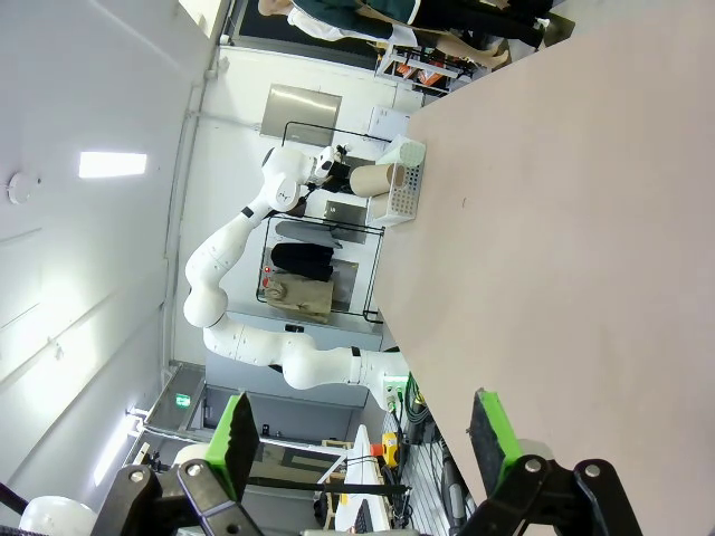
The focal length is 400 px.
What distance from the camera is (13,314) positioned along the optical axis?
4.915 feet

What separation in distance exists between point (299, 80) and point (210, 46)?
39.42 inches

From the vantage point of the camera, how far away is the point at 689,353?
0.22 m

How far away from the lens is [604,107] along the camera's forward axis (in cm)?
33.6

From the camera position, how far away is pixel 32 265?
1.63 metres

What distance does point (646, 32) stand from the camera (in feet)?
0.86

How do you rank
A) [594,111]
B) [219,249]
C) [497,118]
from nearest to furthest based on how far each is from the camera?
[594,111]
[497,118]
[219,249]

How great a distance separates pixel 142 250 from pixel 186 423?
181.7cm

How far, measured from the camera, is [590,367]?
0.32m

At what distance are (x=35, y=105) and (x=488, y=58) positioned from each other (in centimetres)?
258.5

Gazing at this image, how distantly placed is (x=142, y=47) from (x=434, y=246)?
2.60 metres

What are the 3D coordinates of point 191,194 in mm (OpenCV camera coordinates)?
(-1756, -915, 3926)

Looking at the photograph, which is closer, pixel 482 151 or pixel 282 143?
pixel 482 151

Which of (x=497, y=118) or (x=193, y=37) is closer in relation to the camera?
(x=497, y=118)

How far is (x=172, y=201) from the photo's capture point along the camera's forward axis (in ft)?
11.95

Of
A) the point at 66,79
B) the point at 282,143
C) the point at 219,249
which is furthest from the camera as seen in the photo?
the point at 282,143

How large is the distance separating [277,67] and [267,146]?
2.772ft

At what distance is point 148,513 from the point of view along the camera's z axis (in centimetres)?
8.0

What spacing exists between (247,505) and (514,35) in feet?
12.30

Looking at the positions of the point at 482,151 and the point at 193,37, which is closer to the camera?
the point at 482,151

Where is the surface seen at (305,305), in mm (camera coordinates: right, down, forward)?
(-579, 241, 4277)

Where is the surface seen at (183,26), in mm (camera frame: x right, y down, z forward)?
(-1437, -2090, 2627)

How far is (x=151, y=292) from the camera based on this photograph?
11.633ft
